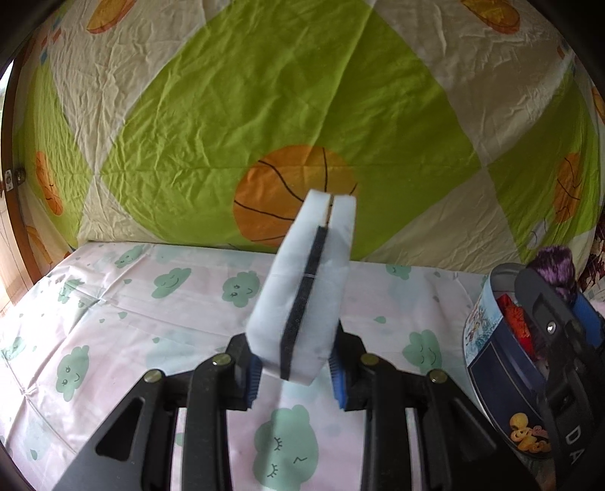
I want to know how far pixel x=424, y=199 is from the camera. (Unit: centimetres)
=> 25.9
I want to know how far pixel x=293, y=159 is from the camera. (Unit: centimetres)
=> 23.1
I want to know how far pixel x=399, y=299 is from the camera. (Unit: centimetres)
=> 25.5
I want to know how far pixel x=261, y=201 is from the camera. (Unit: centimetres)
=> 26.3
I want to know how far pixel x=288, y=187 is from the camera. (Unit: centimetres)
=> 24.9
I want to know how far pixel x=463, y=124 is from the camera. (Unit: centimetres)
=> 18.6
